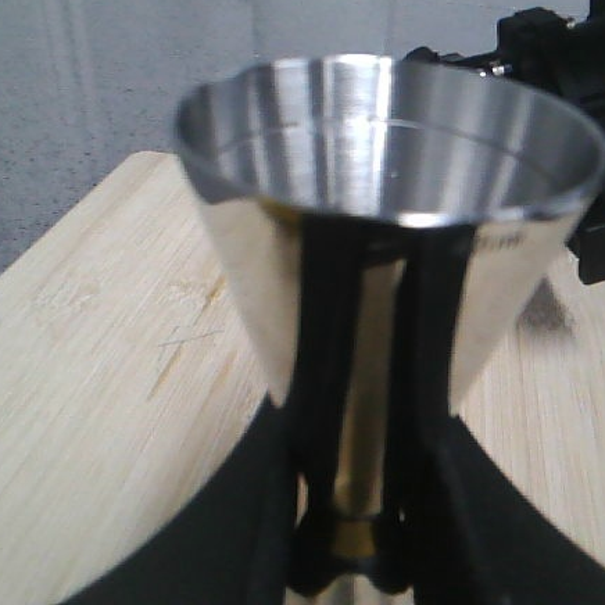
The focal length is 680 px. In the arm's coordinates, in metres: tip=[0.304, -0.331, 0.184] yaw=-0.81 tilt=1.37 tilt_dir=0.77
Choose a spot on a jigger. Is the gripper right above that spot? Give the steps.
Jigger: pixel (390, 203)
Spot straight below the gripper: (356, 438)
Gap right in the image ≈ 0.003 m
Gap up in the image ≈ 0.005 m
Image right, in the arm's axes = (cos(yaw), sin(yaw)) = (cos(-0.81), sin(-0.81)) = (0.689, -0.724)
Image up, in the arm's axes = (-sin(yaw), cos(yaw)) = (0.724, 0.689)
Move = gap right × image right + gap up × image up = 0.003 × (0.689, -0.724) + 0.005 × (0.724, 0.689) = (0.006, 0.001) m
Target = tip + move = (0.304, -0.331) + (0.006, 0.001) = (0.310, -0.330) m
Length of the move = √(0.006² + 0.001²) = 0.006 m
Lined up (within 0.02 m)? 0.006 < 0.02, so yes
